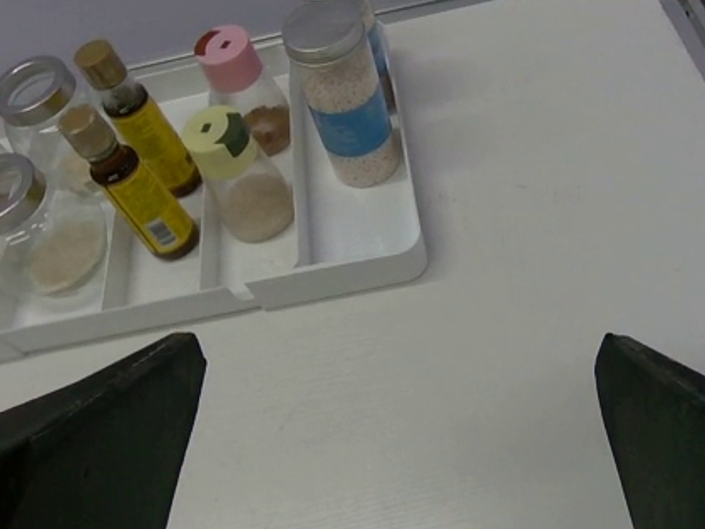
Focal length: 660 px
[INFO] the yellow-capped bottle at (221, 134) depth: 18.8 inches
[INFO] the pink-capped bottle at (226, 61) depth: 20.6 inches
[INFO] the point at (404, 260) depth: 19.0 inches
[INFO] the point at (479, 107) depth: 23.1 inches
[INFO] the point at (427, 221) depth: 21.0 inches
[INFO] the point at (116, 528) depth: 4.4 inches
